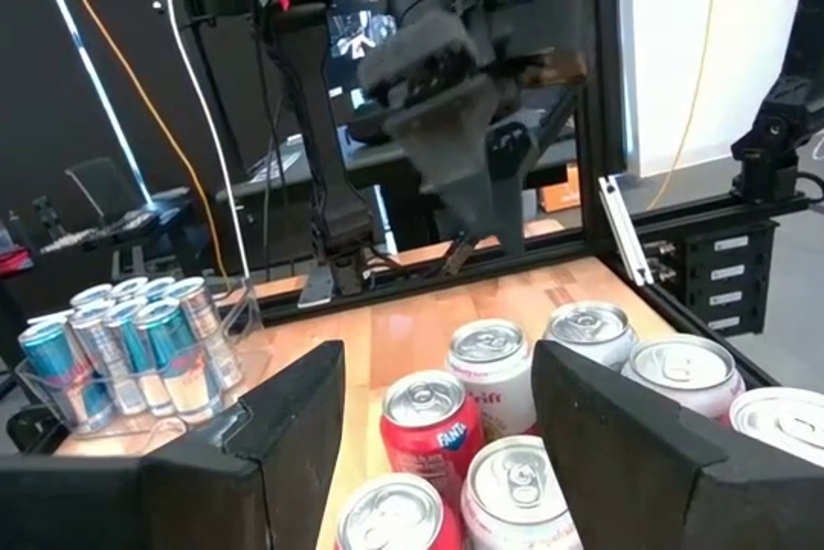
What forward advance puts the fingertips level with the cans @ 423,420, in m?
Roughly 0.16 m.
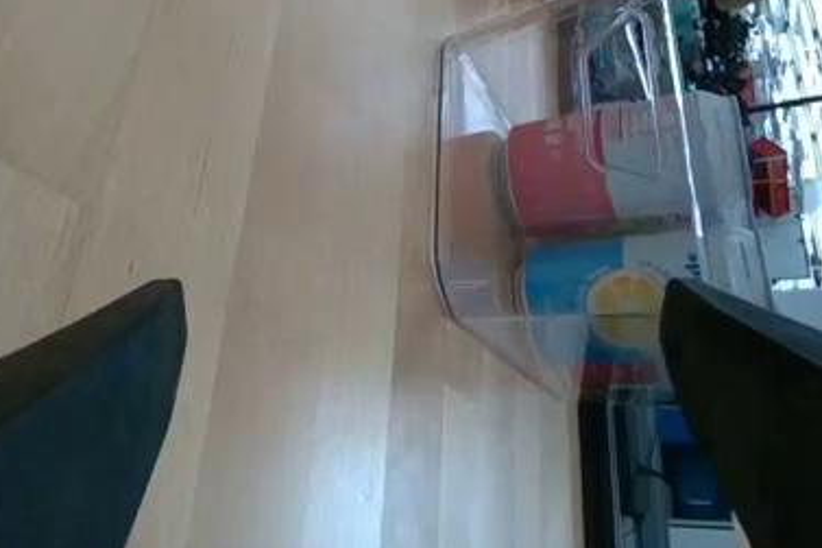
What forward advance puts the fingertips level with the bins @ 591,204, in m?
Roughly 0.25 m.
